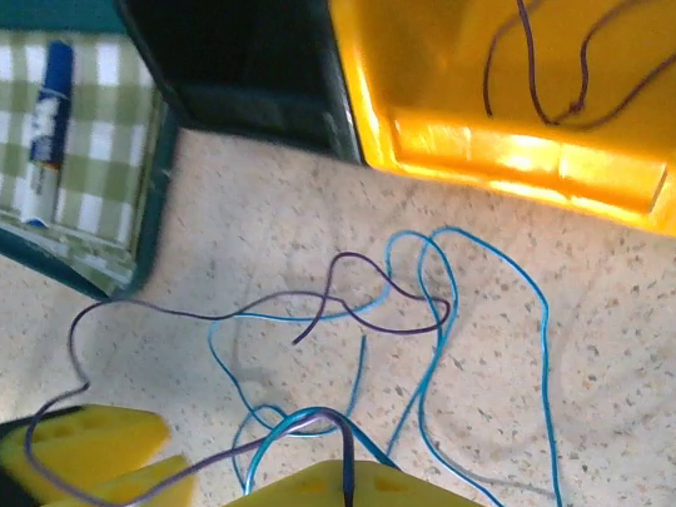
### Someone wants to drag the blue marker at x=54, y=105 to the yellow bin at x=644, y=155. Do they drag it right or left in the picture?
A. right
B. left
A.

### The blue marker at x=54, y=105 is the goal; which way does the yellow bin at x=644, y=155 move relative to the camera: farther or closer?
A. farther
B. closer
A.

